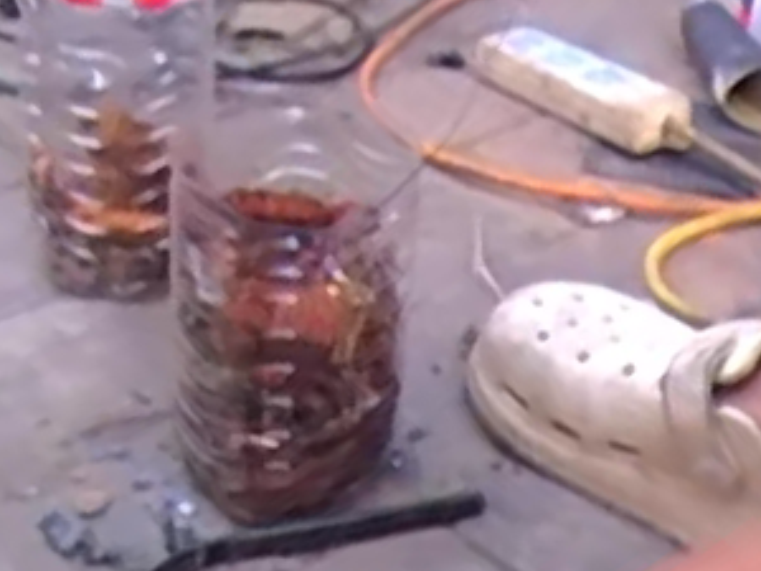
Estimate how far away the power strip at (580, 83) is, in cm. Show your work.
Opposite edges: (475, 42), (689, 141)
Real size ≈ 16.3 cm
Size in the image = √((689 − 475)² + (141 − 42)²) = 236 px
Focal length ≈ 1430 px
Depth = focal length × real size / size in the image = 1430 × 16.3 / 236 = 98.8 cm
